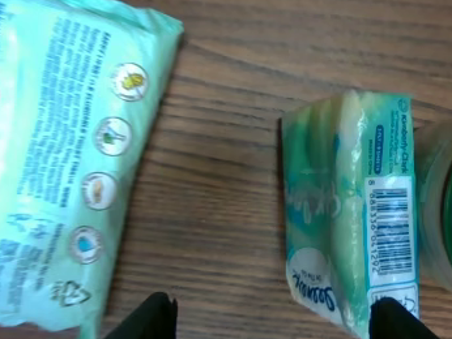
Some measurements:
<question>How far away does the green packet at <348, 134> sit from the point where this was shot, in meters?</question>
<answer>about 0.127 m</answer>
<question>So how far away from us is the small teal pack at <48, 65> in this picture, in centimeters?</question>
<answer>about 13.9 cm</answer>
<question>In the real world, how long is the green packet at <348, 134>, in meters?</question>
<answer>about 0.071 m</answer>
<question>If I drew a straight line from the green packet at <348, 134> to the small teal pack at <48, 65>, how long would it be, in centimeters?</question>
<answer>about 10.0 cm</answer>
